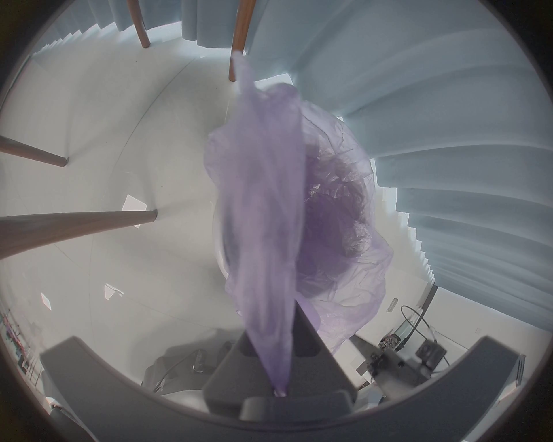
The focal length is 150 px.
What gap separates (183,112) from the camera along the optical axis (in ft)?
0.931

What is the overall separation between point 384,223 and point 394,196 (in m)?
0.140

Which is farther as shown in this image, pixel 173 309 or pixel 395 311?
pixel 395 311

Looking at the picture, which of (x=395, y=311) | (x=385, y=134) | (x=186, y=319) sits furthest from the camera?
(x=395, y=311)

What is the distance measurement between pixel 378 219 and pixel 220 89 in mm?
737

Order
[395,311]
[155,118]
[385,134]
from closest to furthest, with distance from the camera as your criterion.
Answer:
[155,118] < [385,134] < [395,311]

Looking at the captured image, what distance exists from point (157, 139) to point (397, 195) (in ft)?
2.881

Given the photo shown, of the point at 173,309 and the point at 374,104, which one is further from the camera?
the point at 173,309

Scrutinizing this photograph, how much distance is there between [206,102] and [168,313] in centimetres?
60.1

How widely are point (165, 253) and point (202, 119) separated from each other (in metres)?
0.353

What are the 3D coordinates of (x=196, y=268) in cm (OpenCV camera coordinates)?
(-21.3, 12.4, 35.6)

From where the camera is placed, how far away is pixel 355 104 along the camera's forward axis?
12.42 inches

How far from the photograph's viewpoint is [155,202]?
0.299m

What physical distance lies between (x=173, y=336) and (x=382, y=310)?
1.157 meters

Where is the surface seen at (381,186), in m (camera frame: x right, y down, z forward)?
(0.402, -0.132, 0.492)

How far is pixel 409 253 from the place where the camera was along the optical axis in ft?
2.521

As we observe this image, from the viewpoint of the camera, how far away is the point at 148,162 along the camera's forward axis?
276mm

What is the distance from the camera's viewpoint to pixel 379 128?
31.4 cm

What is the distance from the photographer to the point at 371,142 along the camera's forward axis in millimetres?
354

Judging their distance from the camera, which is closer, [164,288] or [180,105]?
[180,105]

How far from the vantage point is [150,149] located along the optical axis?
0.272 metres

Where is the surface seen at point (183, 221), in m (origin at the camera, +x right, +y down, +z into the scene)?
(-0.230, -0.001, 0.331)

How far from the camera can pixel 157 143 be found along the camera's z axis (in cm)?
27.6
